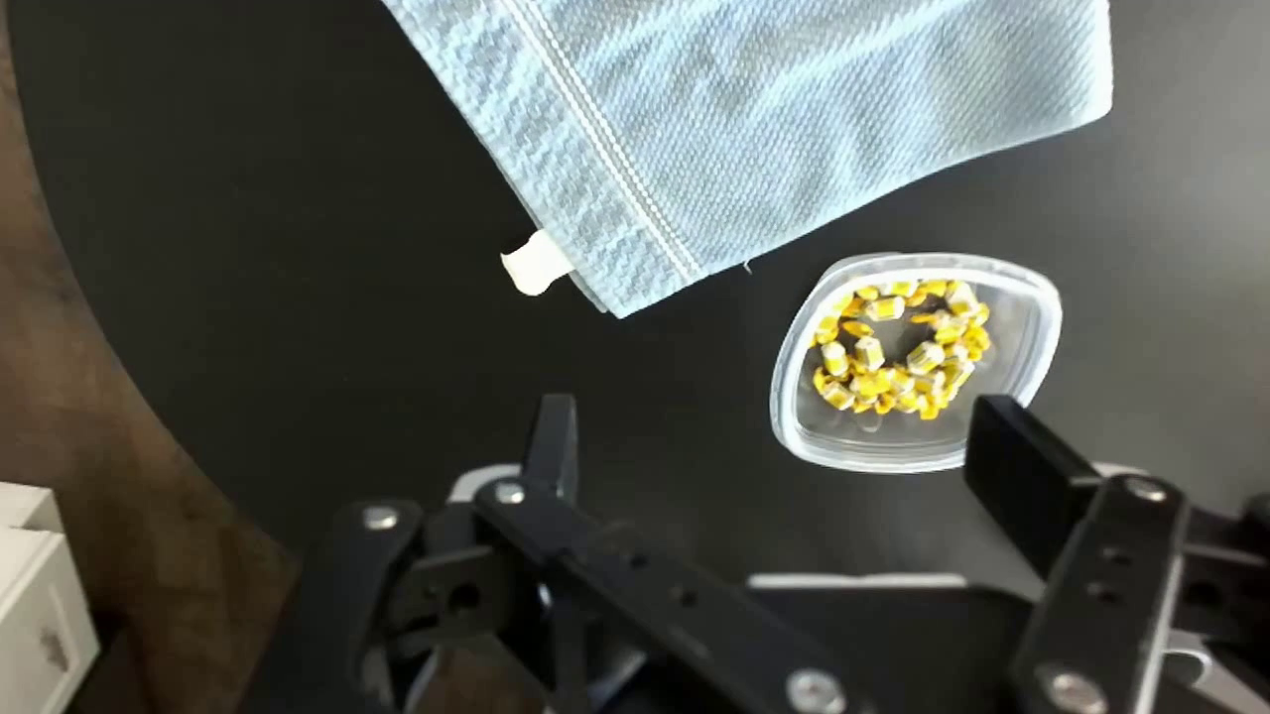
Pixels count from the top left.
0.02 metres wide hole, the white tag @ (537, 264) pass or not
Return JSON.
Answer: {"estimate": false}
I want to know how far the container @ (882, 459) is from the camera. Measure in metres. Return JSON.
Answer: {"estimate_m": 0.566}
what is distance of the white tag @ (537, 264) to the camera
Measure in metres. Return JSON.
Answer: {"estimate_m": 0.474}
